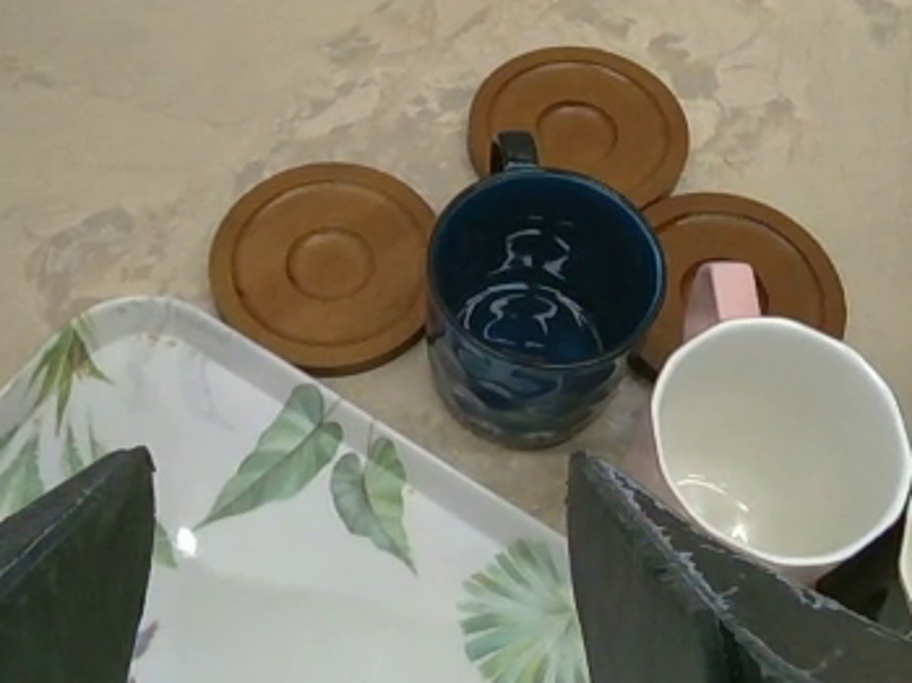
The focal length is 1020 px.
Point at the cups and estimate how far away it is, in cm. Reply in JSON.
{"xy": [783, 444], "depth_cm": 35.4}
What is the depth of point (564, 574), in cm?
39.9
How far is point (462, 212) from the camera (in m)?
0.393
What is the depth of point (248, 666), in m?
0.382
